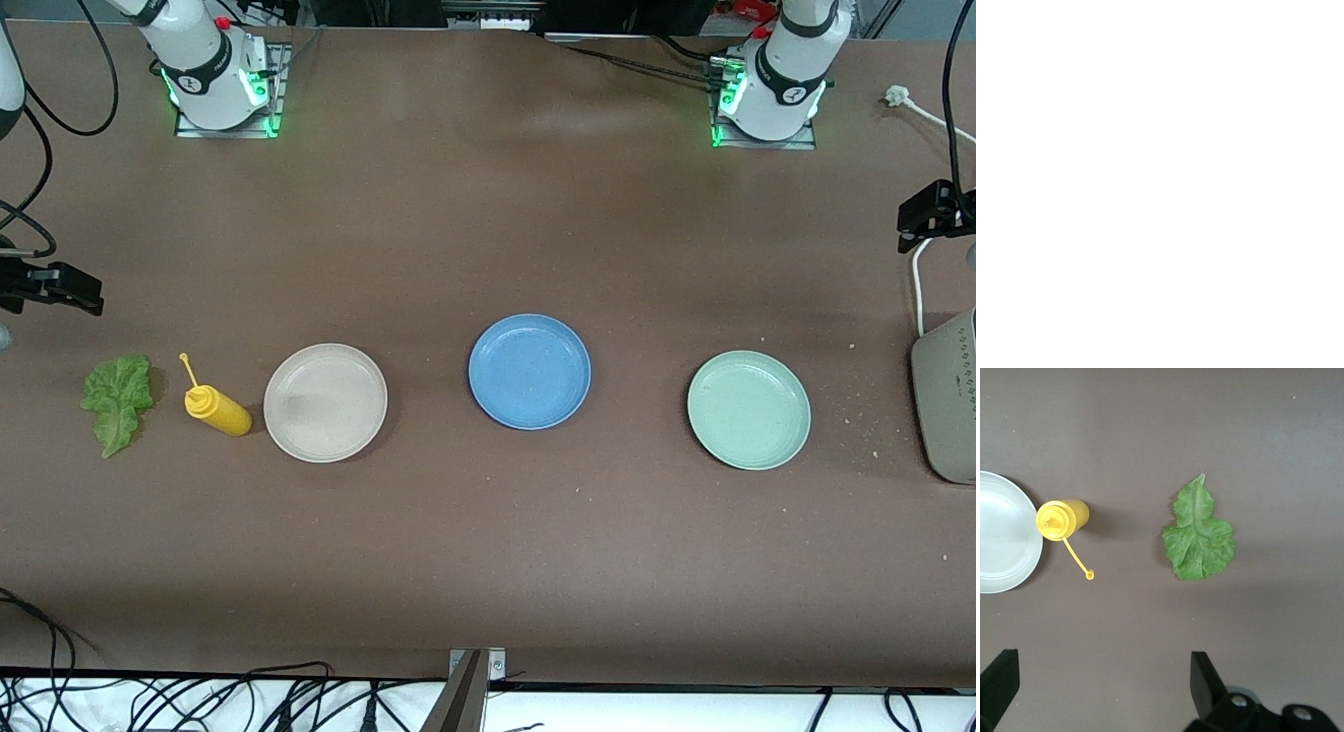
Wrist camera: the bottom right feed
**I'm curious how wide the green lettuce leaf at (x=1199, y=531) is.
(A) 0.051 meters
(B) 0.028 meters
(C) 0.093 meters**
(C)

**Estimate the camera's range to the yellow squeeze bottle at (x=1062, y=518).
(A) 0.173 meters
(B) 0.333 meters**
(B)

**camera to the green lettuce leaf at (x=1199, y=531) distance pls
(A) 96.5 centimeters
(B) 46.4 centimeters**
(B)

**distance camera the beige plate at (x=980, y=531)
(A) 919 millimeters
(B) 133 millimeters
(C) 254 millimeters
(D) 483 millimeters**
(D)

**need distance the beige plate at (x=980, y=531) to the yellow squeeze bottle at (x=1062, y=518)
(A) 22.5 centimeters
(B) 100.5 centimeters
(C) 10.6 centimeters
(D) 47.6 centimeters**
(A)

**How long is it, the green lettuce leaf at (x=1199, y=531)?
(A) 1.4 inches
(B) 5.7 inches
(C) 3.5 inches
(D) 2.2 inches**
(B)

